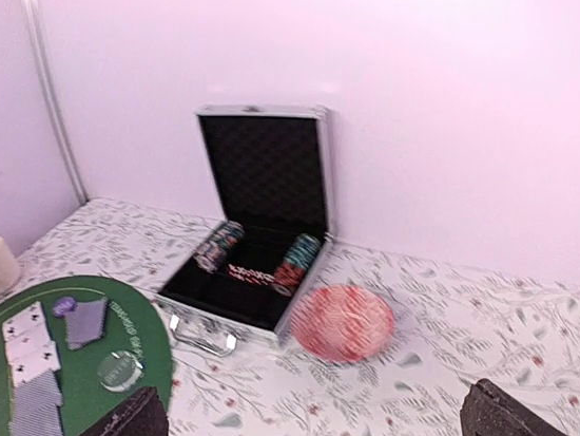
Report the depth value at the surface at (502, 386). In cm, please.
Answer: 33.8 centimetres
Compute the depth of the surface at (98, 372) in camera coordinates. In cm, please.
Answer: 40.7 centimetres
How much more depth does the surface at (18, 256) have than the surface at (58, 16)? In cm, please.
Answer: 12.3 centimetres
